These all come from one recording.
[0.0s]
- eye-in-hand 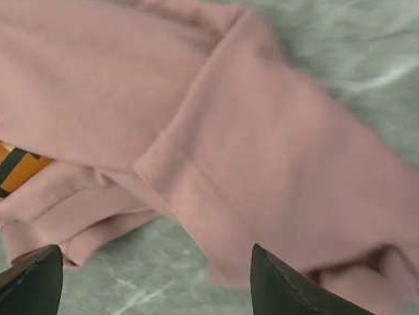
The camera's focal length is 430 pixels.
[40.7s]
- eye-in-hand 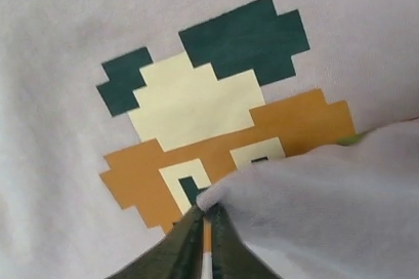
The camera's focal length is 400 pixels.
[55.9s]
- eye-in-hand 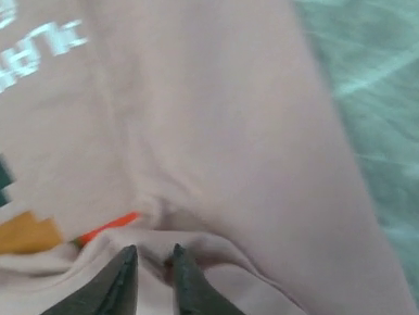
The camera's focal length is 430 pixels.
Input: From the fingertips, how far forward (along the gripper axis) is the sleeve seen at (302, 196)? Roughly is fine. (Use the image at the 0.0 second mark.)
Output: 65 millimetres.
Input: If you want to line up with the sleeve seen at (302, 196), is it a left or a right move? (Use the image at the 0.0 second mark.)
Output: Right.
